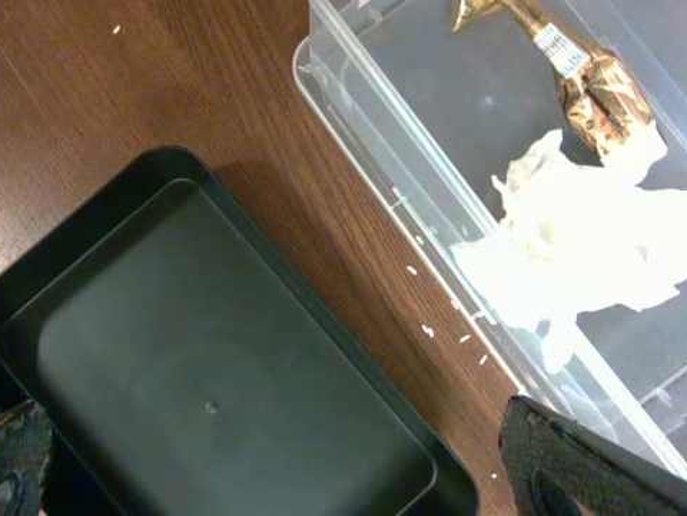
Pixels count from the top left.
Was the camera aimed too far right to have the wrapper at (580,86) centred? no
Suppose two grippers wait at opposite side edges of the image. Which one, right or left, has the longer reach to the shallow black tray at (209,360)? right
